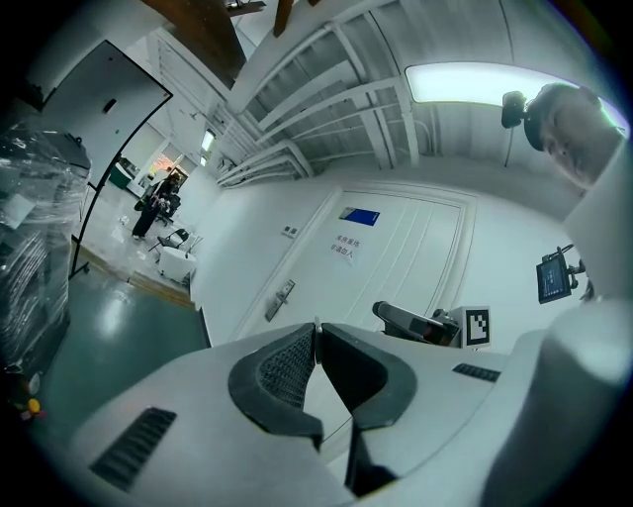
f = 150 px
If I'm looking through this camera, how far away is the key near 316,332? Answer: Approximately 10 cm
How far back from the lens is the lock near 278,297? Answer: Approximately 104 cm
I'm trying to tell which is farther from the camera, the spot at 210,208 or the spot at 371,174. Answer: The spot at 210,208
Work out how far the spot at 432,292 is from the camera's viewpoint. Answer: Approximately 57 cm
Report the depth value at the spot at 256,121. Answer: Approximately 139 cm
Give the depth of the spot at 247,122 relative to the camera. Answer: Approximately 142 cm
Give me the depth of the spot at 316,353. Answer: Approximately 10 cm
How far back from the lens is the spot at 227,229? Answer: Approximately 247 cm
